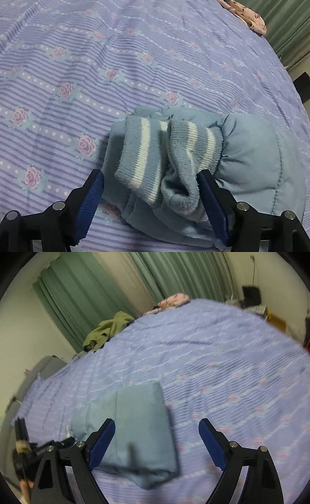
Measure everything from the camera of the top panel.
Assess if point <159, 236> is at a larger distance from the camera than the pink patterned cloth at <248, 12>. No.
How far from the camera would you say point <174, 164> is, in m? It's 0.107 m away.
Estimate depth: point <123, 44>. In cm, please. 24.3 cm or so.
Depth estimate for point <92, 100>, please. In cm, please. Close to 18.5 cm.
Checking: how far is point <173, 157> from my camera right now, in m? 0.109 m.
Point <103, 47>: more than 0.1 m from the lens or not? Yes.
